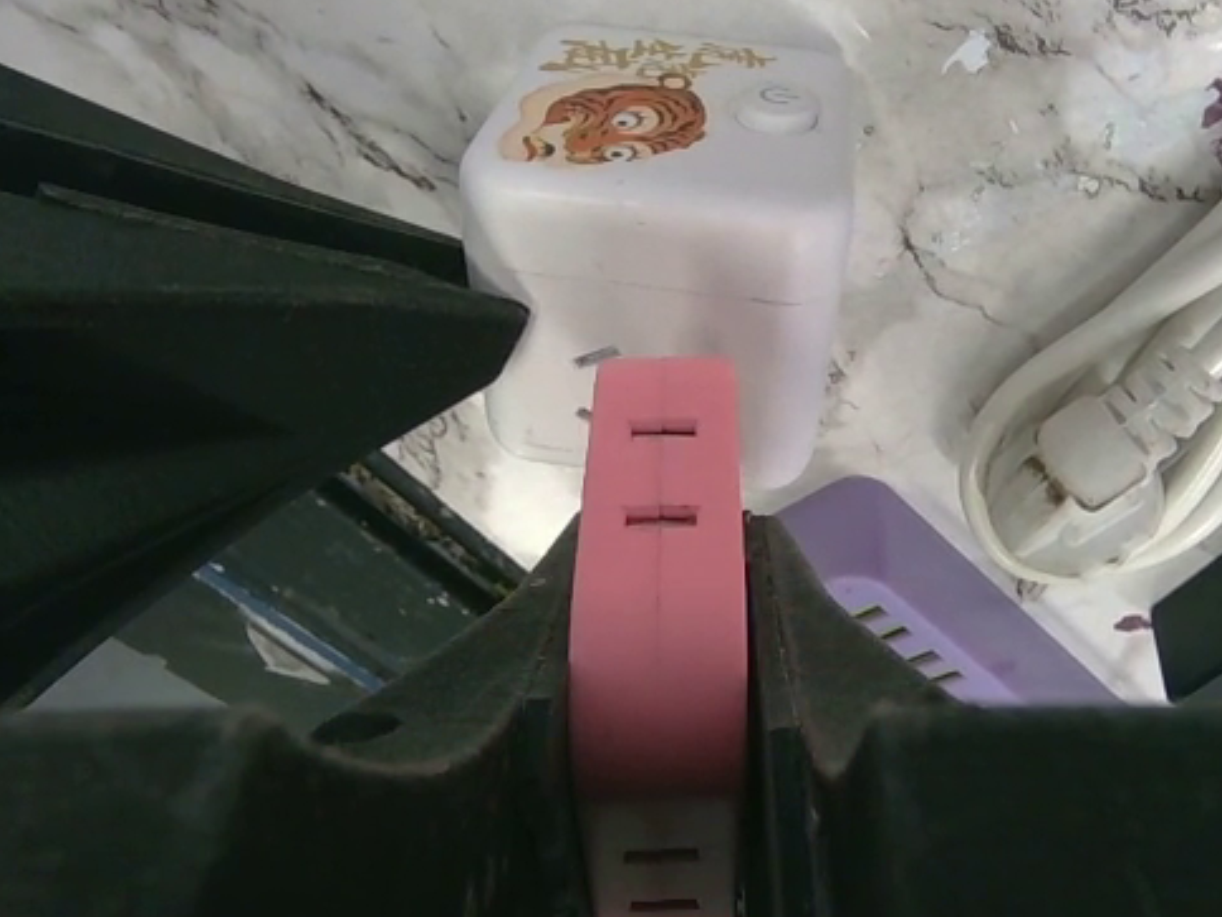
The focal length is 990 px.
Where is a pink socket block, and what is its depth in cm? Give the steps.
Location: (660, 572)
Edge pixels: (571, 655), (746, 655)
Size in pixels = 746 - 571 = 175 px
Physical size ≈ 1.6 cm
Depth = focal length × physical size / size in pixels = 990 × 1.6 / 175 = 9.1 cm
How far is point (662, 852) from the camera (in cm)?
9.6
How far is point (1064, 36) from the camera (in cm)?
16.8
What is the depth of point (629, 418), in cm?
10.9
